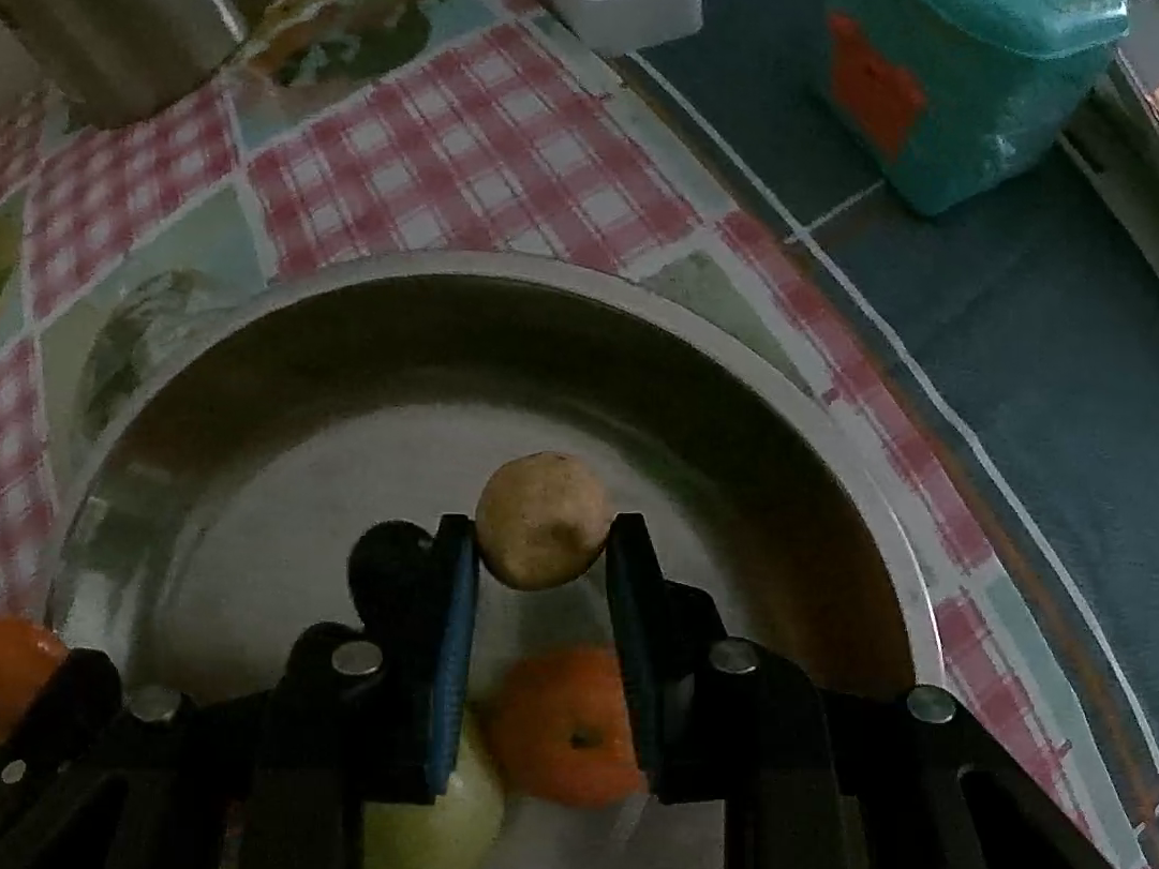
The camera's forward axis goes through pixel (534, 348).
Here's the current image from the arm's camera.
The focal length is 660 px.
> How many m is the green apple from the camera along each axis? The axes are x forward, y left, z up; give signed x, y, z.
(0.108, 0.021, -0.094)
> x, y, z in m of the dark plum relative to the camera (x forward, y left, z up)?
(0.147, 0.035, -0.046)
